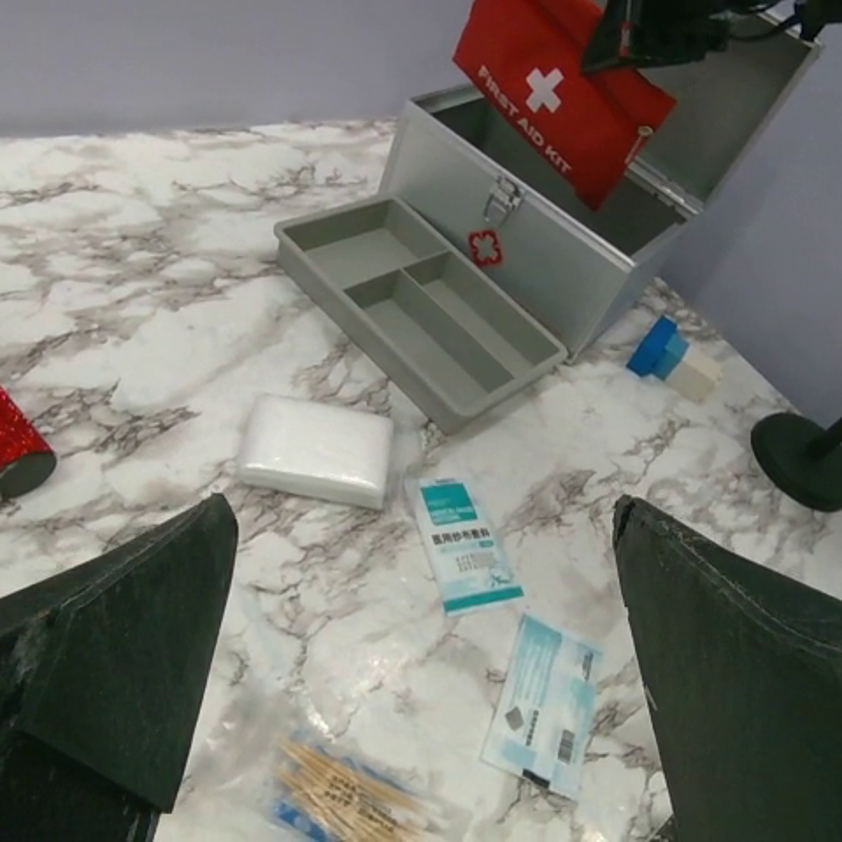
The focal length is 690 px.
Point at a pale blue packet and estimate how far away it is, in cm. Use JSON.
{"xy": [537, 737], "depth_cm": 40.6}
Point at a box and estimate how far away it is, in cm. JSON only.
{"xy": [576, 267], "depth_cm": 57.8}
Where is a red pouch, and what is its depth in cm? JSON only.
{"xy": [521, 48], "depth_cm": 53.0}
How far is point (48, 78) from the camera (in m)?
0.570
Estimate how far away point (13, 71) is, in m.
0.552
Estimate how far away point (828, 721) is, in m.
0.065
